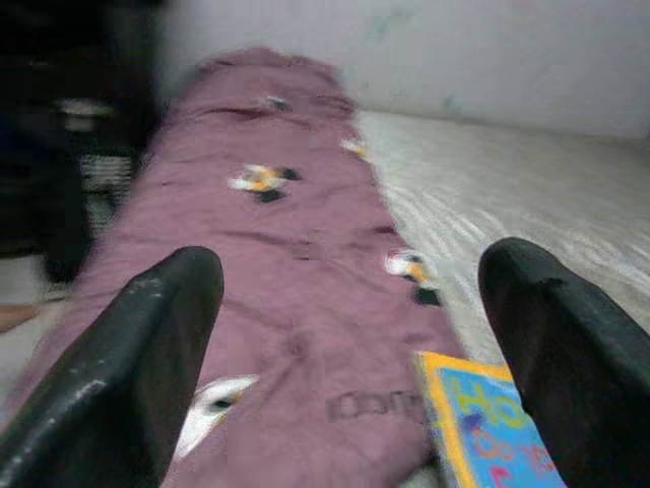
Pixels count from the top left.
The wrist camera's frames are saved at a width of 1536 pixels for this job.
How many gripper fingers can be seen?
There are two gripper fingers in view.
Determine the distance from the book @ (493, 431) to the surface at (226, 126). Measure in inches. Roughly is fine. Use a full sentence.
The 3D distance between the book @ (493, 431) and the surface at (226, 126) comes to 32 inches.
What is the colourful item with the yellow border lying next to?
The purple cloth
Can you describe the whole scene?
A long purple cloth with white, orange and black printed designs stretches away from the camera over a pale surface beside a light wall. A blue item with a yellow border and colourful lettering sits at the lower right, and the left side is dark and cluttered. Two dark gripper fingers reach in from the bottom corners.
Does the book @ (493, 431) lie beyond 30 inches of the camera?
Nope
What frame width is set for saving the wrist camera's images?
The frame width is set to 1536 pixels.
